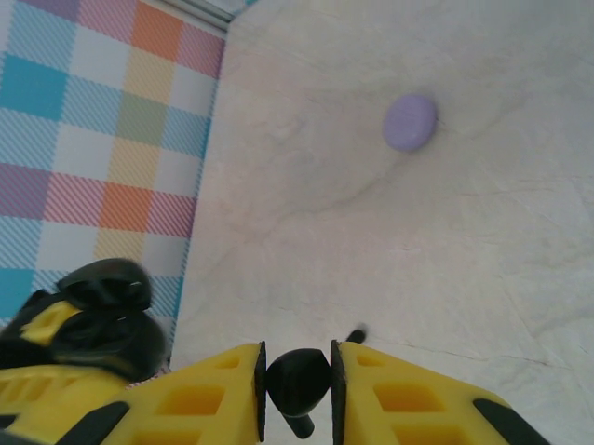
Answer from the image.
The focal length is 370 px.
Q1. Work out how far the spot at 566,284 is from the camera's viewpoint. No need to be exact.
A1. 22 centimeters.

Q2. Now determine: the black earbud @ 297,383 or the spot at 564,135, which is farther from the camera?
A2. The spot at 564,135.

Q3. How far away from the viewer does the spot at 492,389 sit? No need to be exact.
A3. 25 centimeters.

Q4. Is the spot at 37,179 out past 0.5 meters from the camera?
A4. Yes.

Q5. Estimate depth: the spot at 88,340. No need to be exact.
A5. 14 centimeters.

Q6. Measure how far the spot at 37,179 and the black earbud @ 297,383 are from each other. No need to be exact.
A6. 71 centimeters.

